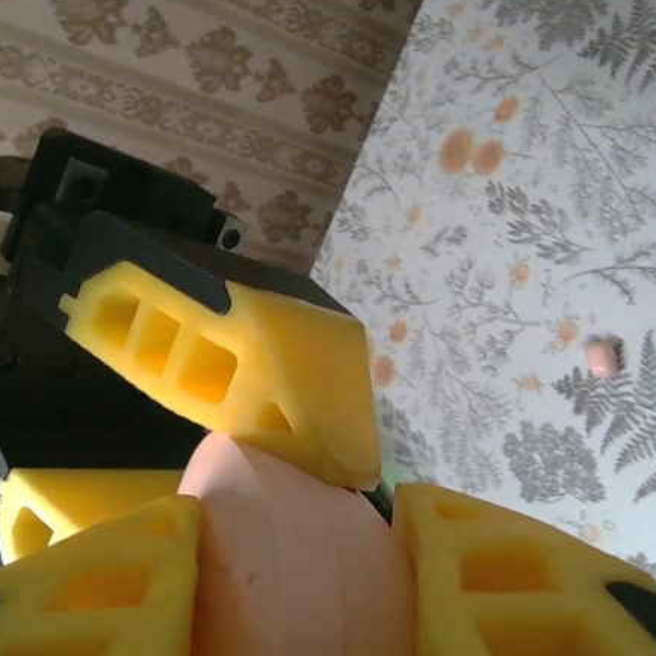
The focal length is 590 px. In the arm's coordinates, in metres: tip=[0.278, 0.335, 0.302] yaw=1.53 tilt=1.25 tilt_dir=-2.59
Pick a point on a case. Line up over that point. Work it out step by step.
Case: at (287, 528)
Going straight down, the gripper lands: right of the picture
Error right in the picture ≈ 0.017 m (measured in the arm's xy plane; from this camera angle, the point appears left of the landing spot)
Error up in the picture ≈ -0.004 m
Picture right, in the arm's axes = (cos(yaw), sin(yaw)) = (cos(1.53), sin(1.53)) = (0.041, 0.999)
Picture up, in the arm's axes = (-sin(yaw), cos(yaw)) = (-0.999, 0.041)
Move = error right * picture right + error up * picture up = 0.017 * (0.041, 0.999) + (-0.004) * (-0.999, 0.041) = (0.005, 0.017) m
New position = tip + move = (0.278, 0.335) + (0.005, 0.017) = (0.283, 0.352) m
Distance to move = sqrt(0.005^2 + 0.017^2) = 0.018 m
Already lined up (within 0.02 m)? 0.018 < 0.02, so yes
